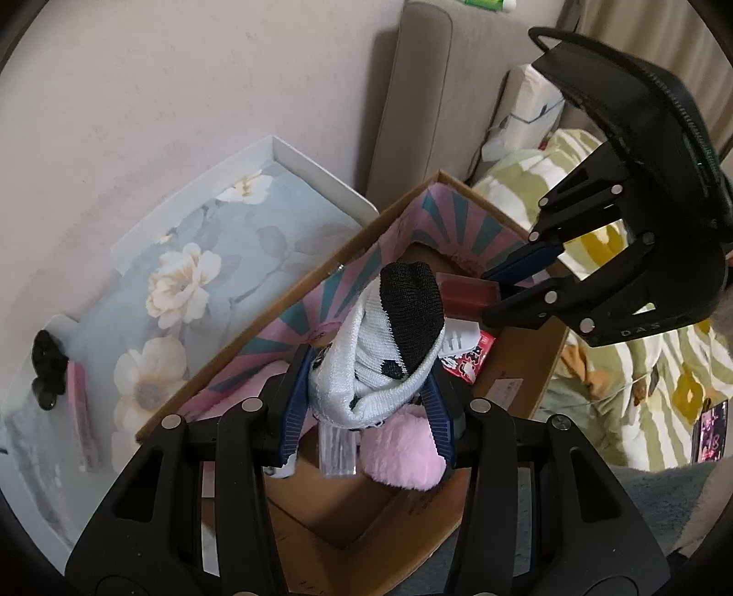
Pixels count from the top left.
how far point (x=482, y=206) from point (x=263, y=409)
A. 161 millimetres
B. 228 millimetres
B
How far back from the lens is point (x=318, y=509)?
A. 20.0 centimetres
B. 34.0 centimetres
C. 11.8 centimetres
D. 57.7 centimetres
A
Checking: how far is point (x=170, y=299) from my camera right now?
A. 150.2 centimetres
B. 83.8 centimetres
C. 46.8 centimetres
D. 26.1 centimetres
D
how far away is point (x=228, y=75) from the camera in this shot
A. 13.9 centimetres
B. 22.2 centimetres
B
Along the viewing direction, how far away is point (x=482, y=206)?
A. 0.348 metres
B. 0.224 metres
B
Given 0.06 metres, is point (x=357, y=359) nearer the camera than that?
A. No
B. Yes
A
